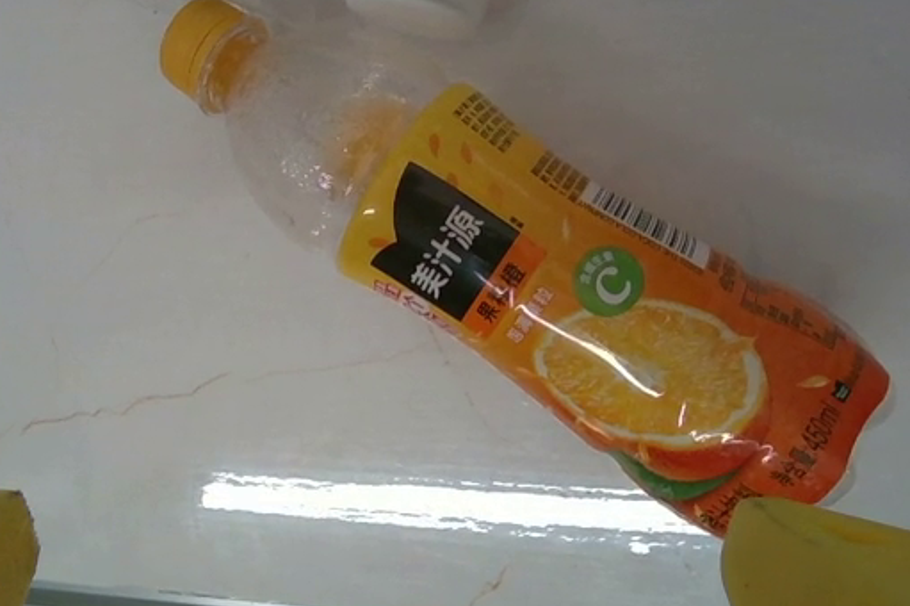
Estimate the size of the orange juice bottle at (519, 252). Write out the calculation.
Physical span ≈ 20.2 cm
Edge pixels: (176, 17), (843, 474)
Span in pixels = √((843 - 176)² + (474 - 17)²) = 809 px
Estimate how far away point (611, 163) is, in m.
0.212
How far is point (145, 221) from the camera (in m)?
0.257
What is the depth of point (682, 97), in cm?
20.5
